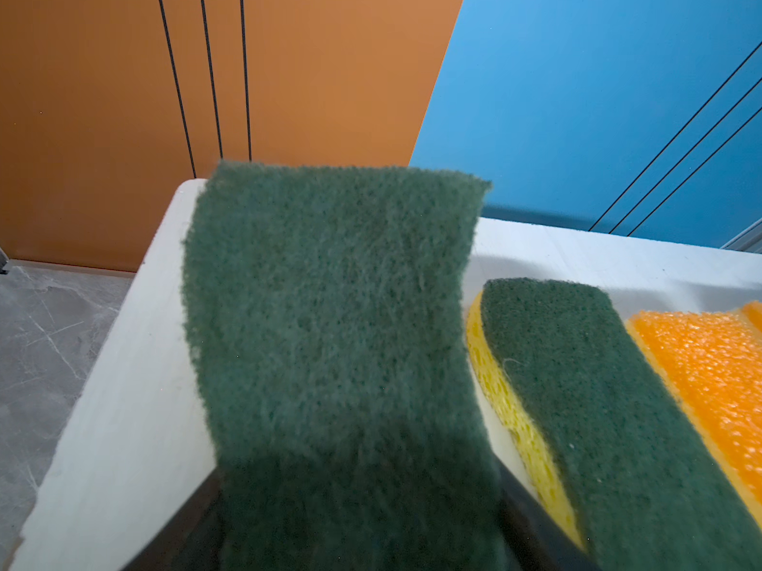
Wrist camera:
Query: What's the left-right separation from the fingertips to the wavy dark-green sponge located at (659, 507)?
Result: 92 mm to the right
